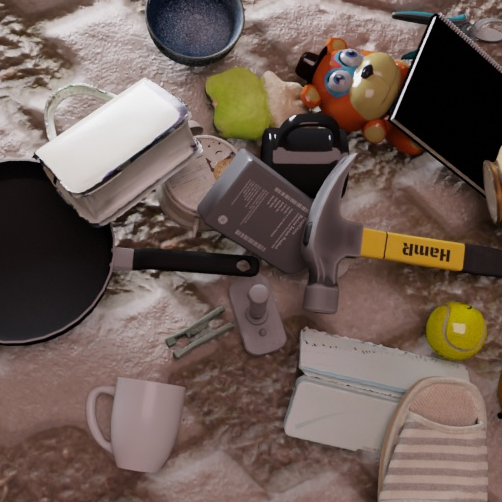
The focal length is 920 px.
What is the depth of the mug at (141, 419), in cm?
94.5
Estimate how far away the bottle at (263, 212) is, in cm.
99.3
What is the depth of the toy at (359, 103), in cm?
106.3
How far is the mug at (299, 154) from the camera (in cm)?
101.6
